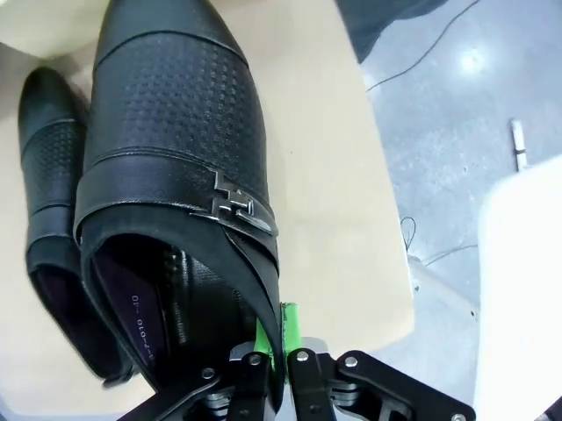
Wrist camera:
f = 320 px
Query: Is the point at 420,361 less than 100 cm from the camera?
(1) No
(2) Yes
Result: 1
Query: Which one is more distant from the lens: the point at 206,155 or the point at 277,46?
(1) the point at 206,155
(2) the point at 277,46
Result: 2
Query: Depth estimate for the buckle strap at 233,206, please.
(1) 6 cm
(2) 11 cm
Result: 2
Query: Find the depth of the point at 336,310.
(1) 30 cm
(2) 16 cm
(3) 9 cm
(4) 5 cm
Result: 1
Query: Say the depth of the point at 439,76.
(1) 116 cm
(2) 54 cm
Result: 1
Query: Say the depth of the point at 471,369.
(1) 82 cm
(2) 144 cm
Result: 2
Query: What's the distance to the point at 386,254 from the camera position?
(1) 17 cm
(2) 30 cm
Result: 2
